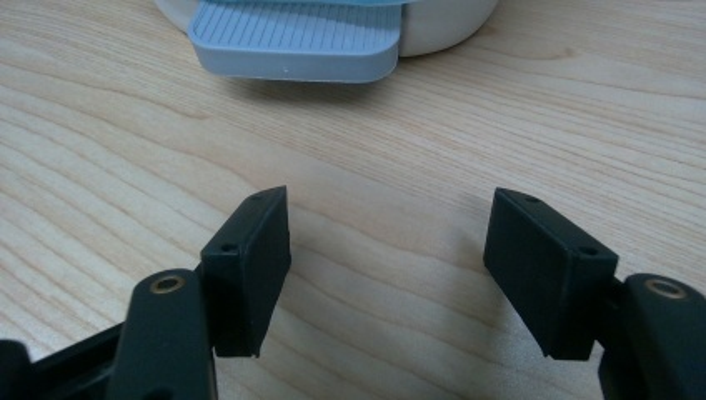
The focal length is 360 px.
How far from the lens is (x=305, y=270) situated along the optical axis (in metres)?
0.11

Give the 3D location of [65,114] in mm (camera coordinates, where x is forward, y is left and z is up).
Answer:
(139, 111, 34)

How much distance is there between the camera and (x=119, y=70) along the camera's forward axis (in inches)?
5.92

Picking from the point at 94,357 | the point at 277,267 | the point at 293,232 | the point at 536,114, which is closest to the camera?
the point at 94,357

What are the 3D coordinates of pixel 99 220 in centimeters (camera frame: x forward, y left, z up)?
(11.6, 8.2, -0.6)

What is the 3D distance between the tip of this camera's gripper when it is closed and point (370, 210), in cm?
0.8

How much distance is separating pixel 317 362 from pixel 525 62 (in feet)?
0.47

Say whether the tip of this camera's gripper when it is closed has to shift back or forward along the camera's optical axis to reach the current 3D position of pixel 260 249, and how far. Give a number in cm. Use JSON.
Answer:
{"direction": "back", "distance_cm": 3.8}

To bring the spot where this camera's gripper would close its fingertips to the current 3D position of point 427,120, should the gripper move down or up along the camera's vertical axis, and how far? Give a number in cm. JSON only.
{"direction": "up", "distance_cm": 3.8}

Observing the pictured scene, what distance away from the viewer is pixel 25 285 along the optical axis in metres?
0.11

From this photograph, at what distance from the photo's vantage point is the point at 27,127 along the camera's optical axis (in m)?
0.14

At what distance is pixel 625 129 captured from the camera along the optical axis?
0.13 metres

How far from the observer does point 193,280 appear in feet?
0.21

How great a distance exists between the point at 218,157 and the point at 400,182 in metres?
0.07

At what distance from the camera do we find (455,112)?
13.8cm

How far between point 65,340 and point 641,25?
24.8cm

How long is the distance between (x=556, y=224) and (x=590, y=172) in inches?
2.70

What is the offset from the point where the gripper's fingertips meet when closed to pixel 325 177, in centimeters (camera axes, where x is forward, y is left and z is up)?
(1.2, 1.8, 1.6)

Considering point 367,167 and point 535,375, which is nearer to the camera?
point 535,375

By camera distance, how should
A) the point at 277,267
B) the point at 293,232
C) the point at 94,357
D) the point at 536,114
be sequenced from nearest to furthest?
the point at 94,357, the point at 277,267, the point at 293,232, the point at 536,114

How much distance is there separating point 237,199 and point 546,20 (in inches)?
6.22

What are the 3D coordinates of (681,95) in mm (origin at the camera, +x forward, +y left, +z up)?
(142, -130, 41)

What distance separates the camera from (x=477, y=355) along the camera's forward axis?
0.10 m

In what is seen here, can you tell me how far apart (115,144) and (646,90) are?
20.6cm

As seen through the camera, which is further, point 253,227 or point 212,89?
point 212,89

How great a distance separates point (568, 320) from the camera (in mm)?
66

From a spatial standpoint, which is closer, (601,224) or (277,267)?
(277,267)
